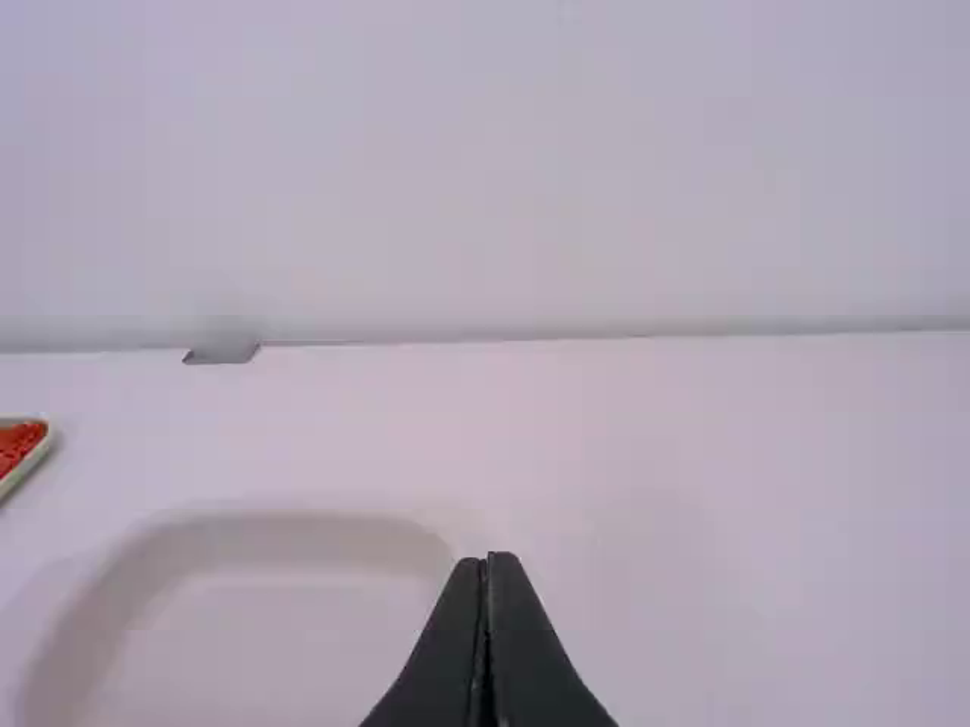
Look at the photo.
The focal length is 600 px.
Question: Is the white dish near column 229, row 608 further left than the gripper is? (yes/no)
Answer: Yes

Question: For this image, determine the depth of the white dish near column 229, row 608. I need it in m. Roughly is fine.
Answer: 0.31 m

